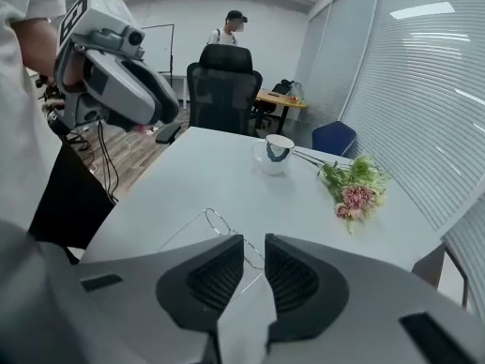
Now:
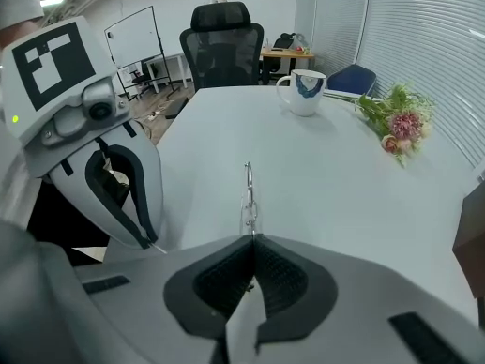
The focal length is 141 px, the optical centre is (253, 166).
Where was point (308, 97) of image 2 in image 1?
[275, 161]
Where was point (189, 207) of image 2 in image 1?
[155, 241]
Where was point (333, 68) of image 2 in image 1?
[322, 120]
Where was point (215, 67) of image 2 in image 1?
[212, 103]
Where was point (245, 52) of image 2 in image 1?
[242, 95]
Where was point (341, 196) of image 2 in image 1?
hidden
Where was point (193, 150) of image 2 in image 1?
[169, 191]
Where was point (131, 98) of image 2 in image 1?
hidden
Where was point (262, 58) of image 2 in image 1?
[258, 101]
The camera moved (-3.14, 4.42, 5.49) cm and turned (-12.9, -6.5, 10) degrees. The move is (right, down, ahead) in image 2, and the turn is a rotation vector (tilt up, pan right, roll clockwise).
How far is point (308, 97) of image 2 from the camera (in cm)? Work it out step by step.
Same point in image 1: (275, 161)
Lens distortion: too large to triangulate
Depth by eye ≈ 26.7 cm
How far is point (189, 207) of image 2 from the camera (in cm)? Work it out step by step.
Same point in image 1: (155, 241)
Lens distortion: too large to triangulate
Depth by eye ≈ 16.6 cm
